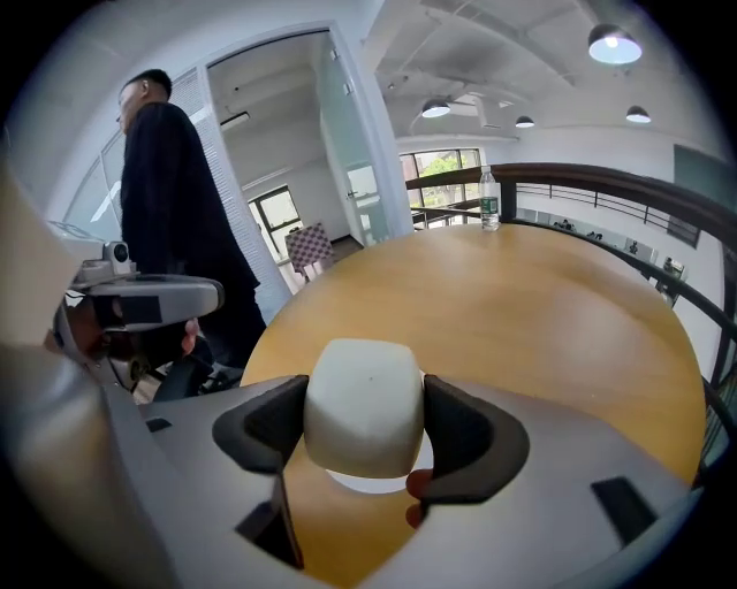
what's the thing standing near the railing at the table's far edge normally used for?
holding drinks, likely water
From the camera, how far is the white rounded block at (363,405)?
0.08 metres
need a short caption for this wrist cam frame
Gripper holding a white object over a round table
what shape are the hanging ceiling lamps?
dome-shaped
